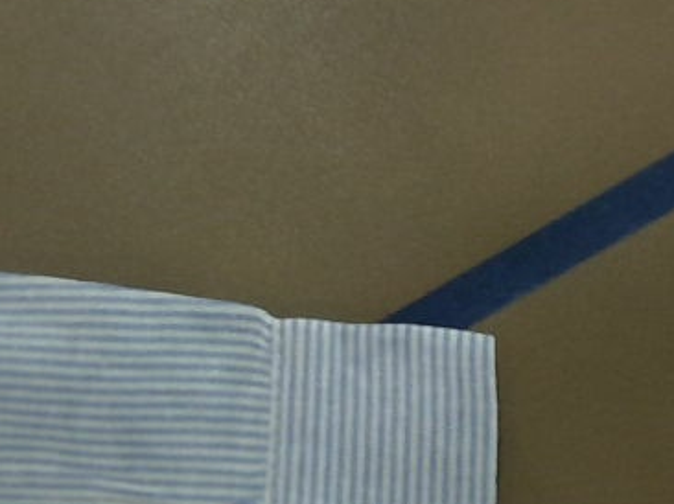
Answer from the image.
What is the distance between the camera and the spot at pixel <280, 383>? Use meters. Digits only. 0.168
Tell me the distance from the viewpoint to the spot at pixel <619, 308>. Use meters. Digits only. 0.165
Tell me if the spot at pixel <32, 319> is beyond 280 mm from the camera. No
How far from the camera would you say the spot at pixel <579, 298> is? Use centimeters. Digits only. 16.7
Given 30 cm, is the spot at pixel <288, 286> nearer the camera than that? Yes
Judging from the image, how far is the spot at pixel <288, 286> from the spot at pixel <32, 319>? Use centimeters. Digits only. 5.3
